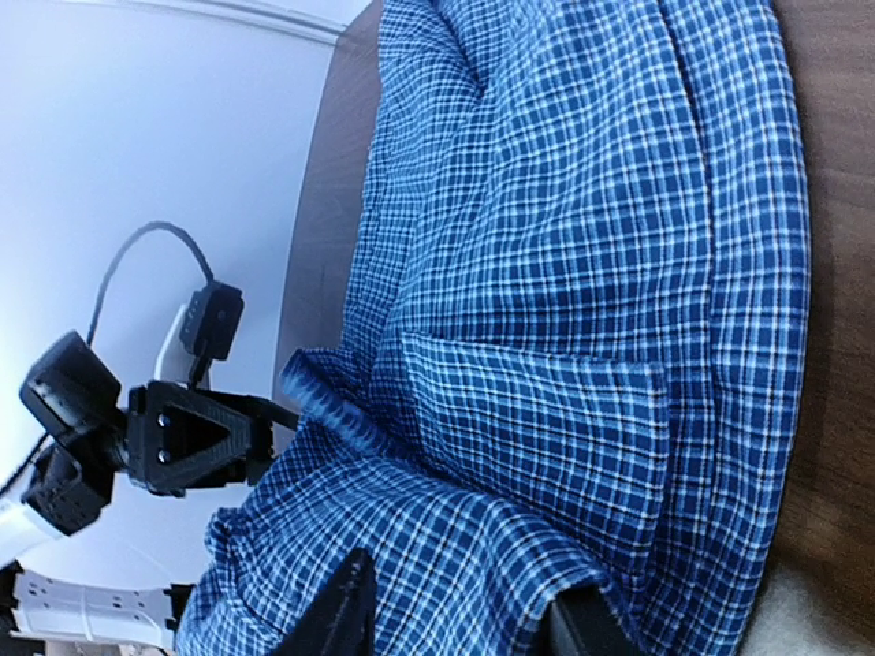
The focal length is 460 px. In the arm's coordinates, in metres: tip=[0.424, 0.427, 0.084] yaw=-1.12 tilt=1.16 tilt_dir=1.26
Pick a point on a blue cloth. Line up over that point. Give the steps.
Blue cloth: at (551, 409)
Where the gripper would land: (476, 569)
Error right in the picture ~ 0.002 m
Error up in the picture ~ 0.038 m
Picture right, in the arm's axes = (cos(yaw), sin(yaw)) = (cos(-1.12), sin(-1.12)) = (0.436, -0.900)
Picture up, in the arm's axes = (-sin(yaw), cos(yaw)) = (0.900, 0.436)
Move = error right * picture right + error up * picture up = 0.002 * (0.436, -0.900) + 0.038 * (0.900, 0.436) = (0.035, 0.015) m
New position = tip + move = (0.424, 0.427) + (0.035, 0.015) = (0.459, 0.442) m
Length of the move = sqrt(0.035**2 + 0.015**2) = 0.038 m
Already lined up (within 0.02 m)? 0.038 >= 0.02, so no
